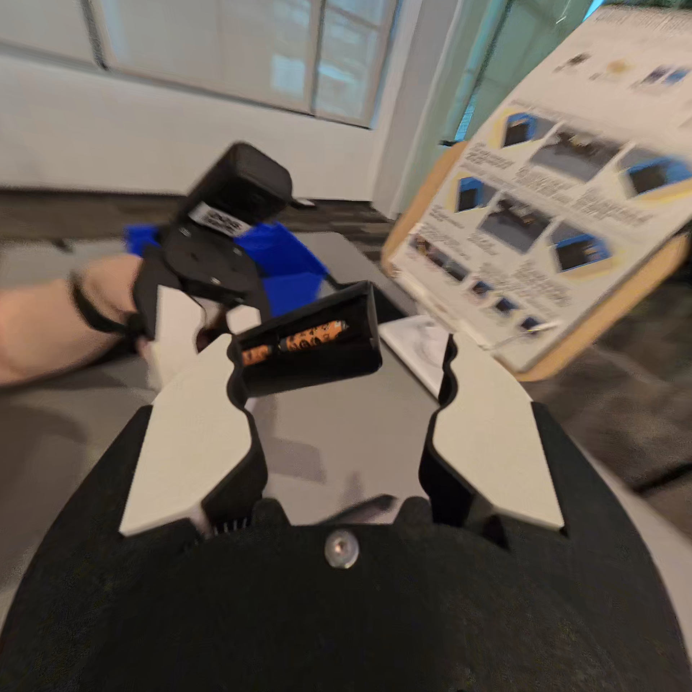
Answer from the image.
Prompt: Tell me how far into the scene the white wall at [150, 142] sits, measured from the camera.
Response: 2.20 m

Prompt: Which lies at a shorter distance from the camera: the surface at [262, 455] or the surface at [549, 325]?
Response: The surface at [262, 455]

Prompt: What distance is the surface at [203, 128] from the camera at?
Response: 2.31 m

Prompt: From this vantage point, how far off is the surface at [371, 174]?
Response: 3.37 m

